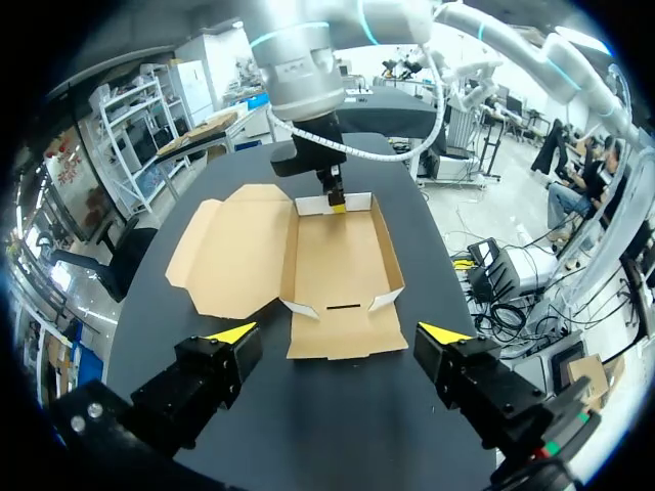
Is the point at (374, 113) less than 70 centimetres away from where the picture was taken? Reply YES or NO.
NO
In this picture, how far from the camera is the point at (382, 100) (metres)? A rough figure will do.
1.11 metres
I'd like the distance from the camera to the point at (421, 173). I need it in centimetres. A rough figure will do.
166 centimetres
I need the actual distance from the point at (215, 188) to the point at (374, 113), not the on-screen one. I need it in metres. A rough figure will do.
0.92 metres
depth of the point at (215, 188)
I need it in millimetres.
552 millimetres
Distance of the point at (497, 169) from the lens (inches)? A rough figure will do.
75 inches
